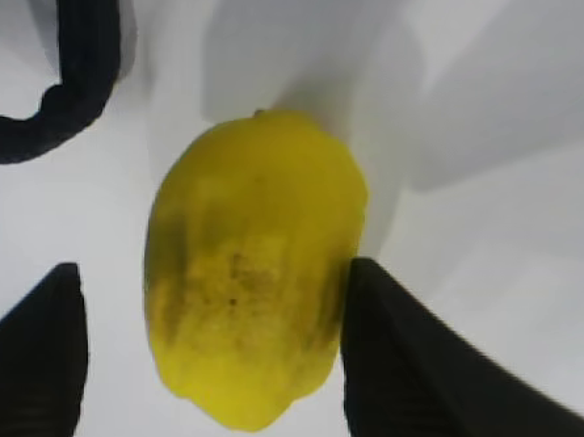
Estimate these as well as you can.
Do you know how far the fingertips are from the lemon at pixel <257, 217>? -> approximately 20 mm
